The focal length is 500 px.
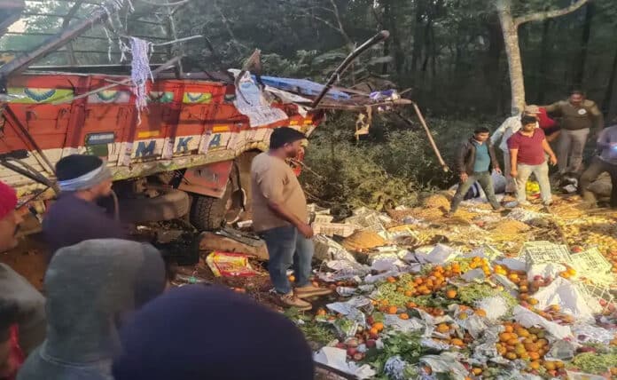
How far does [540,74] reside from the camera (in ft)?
66.5

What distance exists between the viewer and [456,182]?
1034cm

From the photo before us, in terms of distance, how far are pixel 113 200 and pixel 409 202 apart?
19.8 feet

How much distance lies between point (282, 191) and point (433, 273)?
190 centimetres

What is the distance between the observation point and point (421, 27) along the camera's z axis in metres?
21.9

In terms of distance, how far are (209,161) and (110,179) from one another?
4.27 meters

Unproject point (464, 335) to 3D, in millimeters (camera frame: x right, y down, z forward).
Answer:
(1284, 1196, 4160)

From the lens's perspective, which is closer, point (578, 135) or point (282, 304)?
point (282, 304)

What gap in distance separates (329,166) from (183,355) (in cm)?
850

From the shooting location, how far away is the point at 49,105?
15.1ft

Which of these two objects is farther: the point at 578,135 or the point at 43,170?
the point at 578,135

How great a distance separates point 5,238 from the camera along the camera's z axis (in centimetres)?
206

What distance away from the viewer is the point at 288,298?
16.0 feet

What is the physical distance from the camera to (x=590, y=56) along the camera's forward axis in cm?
2103

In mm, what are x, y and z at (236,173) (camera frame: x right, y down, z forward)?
(-1094, -248, 7629)

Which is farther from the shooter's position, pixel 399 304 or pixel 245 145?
pixel 245 145

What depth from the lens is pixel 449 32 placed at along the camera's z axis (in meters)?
20.4

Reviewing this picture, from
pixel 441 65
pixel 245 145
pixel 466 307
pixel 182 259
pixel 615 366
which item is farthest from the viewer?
pixel 441 65

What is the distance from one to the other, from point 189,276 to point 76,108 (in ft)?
6.91

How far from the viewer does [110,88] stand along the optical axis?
16.5 feet

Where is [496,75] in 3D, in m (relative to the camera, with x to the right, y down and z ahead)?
(7.49, -4.53, 20.05)

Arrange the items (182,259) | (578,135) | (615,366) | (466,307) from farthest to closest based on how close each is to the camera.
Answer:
(578,135) → (182,259) → (466,307) → (615,366)

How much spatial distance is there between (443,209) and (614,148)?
2701 millimetres
